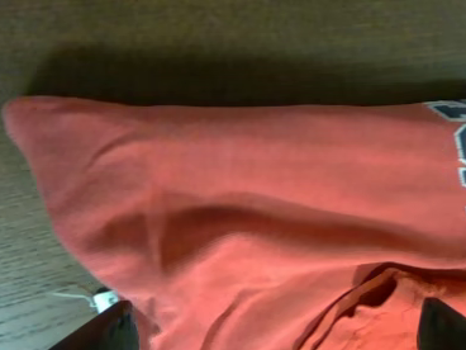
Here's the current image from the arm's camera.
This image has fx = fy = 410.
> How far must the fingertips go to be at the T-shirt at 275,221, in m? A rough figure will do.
~0.06m
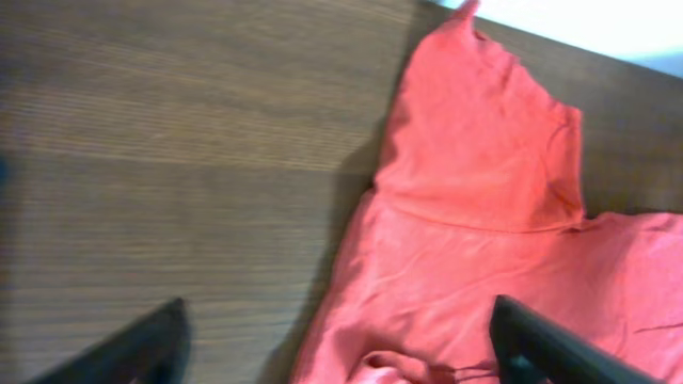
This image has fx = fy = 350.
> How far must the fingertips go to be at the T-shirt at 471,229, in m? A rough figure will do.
~0.21m
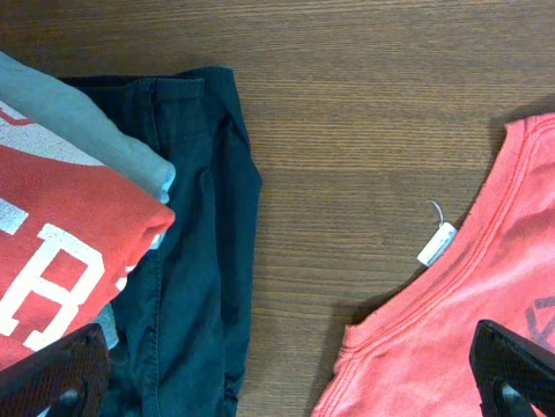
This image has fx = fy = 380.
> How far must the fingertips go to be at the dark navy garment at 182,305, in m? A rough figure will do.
~0.15m
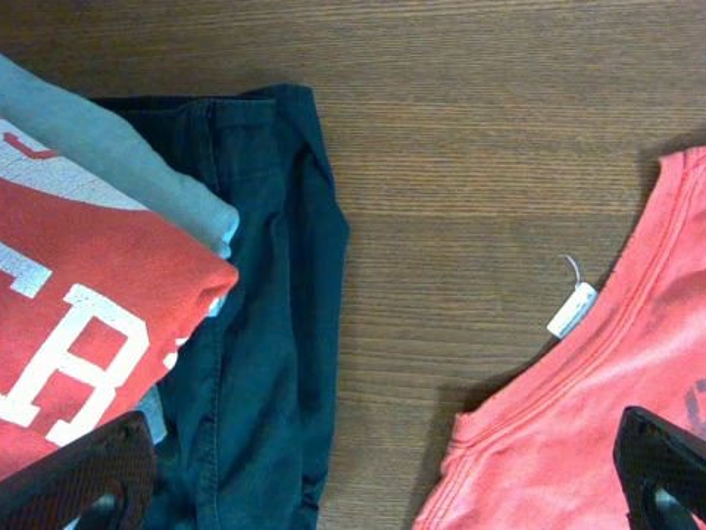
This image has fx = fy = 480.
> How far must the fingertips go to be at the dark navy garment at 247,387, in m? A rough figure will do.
~0.15m
